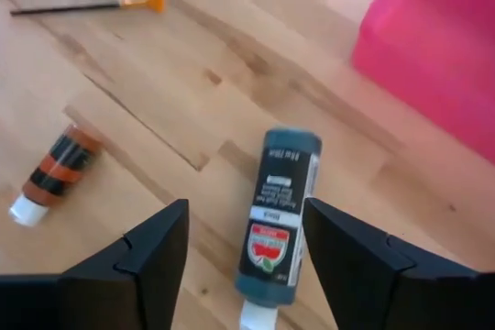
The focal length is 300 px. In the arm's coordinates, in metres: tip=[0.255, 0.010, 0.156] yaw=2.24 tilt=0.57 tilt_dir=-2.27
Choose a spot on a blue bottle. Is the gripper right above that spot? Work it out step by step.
Blue bottle: pixel (272, 255)
Going straight down, the gripper lands at: (259, 217)
Gap right in the picture ≈ 0.009 m
Gap up in the picture ≈ -0.027 m
Picture right, in the arm's axes = (cos(yaw), sin(yaw)) = (cos(2.24), sin(2.24)) = (-0.620, 0.784)
Picture up, in the arm's axes = (-sin(yaw), cos(yaw)) = (-0.784, -0.620)
Move = gap right × picture right + gap up × picture up = 0.009 × (-0.620, 0.784) + (-0.027) × (-0.784, -0.620) = (0.016, 0.024) m
Target = tip + move = (0.255, 0.010) + (0.016, 0.024) = (0.271, 0.034) m
Length of the move = √(0.016² + 0.024²) = 0.029 m
Lined up (within 0.02 m)? 0.029 ≥ 0.02, so no
